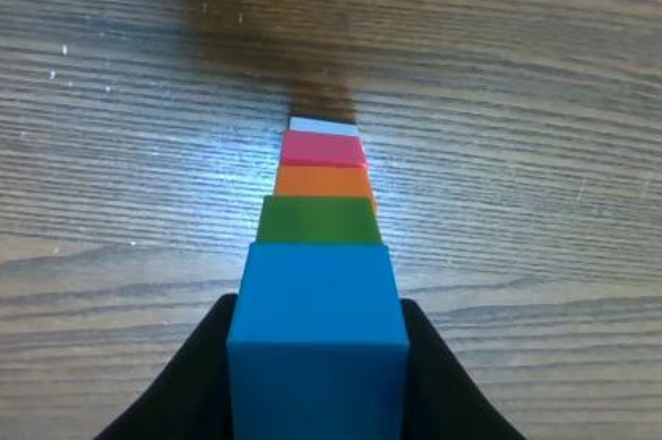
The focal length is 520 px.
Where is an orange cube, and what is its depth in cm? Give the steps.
Position in the image: (339, 178)
Endpoints: (278, 175), (370, 190)
Apparent size = sqrt((370 - 278)**2 + (190 - 175)**2) = 93 px
Actual size ~ 2.5 cm
Depth = focal length * actual size / apparent size = 520 * 2.5 / 93 = 14.0 cm
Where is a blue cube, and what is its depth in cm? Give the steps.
Position in the image: (319, 339)
Endpoints: (228, 345), (407, 345)
Apparent size = 407 - 228 = 179 px
Actual size ~ 2.5 cm
Depth = focal length * actual size / apparent size = 520 * 2.5 / 179 = 7.3 cm
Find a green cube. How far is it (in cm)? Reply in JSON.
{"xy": [301, 219], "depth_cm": 10.1}
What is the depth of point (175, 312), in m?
0.228
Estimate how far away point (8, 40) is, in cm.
18.8
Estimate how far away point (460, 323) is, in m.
0.233
